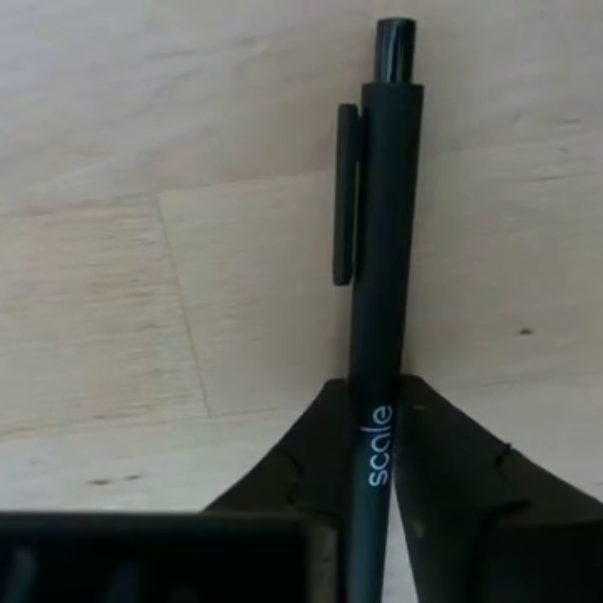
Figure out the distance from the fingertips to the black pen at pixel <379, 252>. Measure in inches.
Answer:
About 1.3 inches.
